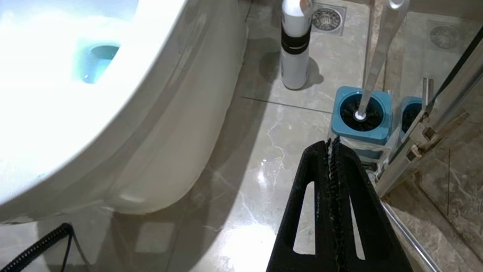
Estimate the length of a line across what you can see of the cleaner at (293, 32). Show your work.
True size ≈ 5.6 cm
Edges: (281, 32), (310, 34)
Size in pixels = √((310 - 281)² + (34 - 32)²) = 29 px
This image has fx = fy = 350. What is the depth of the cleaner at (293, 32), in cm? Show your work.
Depth = focal length · true size / size in pixels = 350 · 5.6 / 29 = 67.6 cm
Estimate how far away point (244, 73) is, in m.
0.840
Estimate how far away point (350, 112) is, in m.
0.624
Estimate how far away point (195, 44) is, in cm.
47.0
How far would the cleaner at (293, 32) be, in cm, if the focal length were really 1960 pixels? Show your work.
Depth = focal length · true size / size in pixels = 1960 · 5.6 / 29 = 378.5 cm
